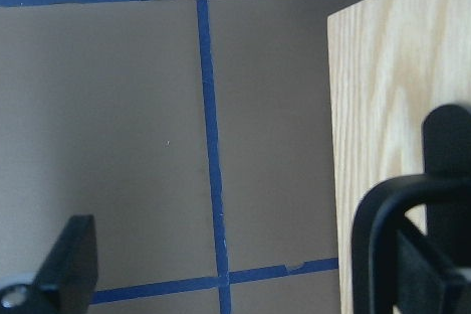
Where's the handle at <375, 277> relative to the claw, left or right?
Right.
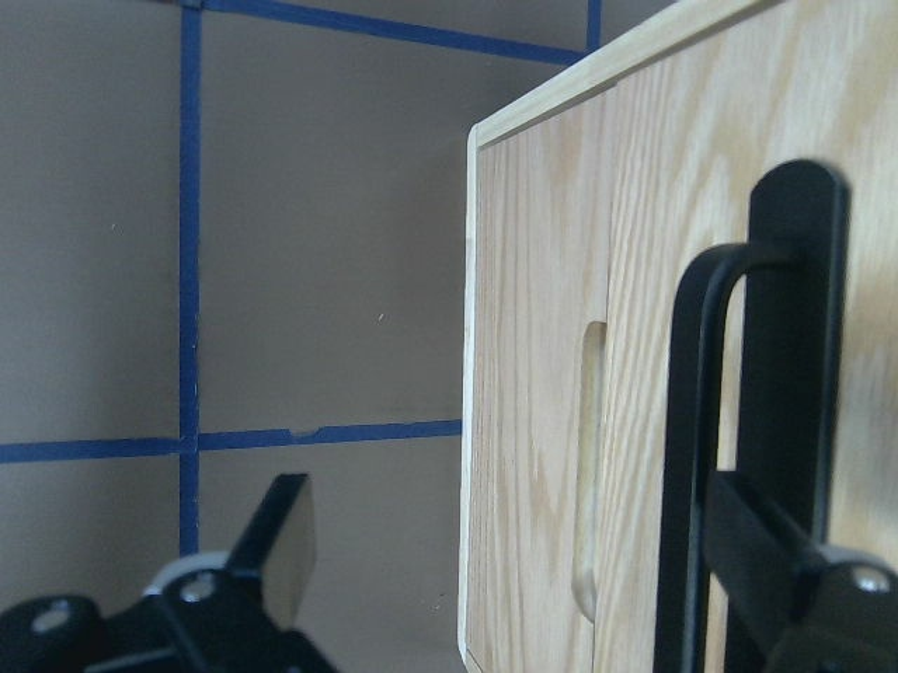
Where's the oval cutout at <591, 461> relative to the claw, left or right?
Right.
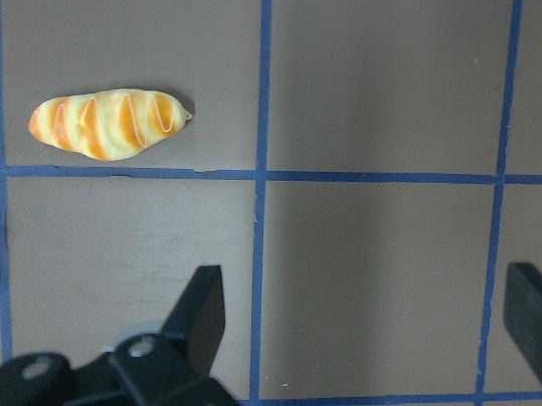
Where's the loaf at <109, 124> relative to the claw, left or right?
Left.
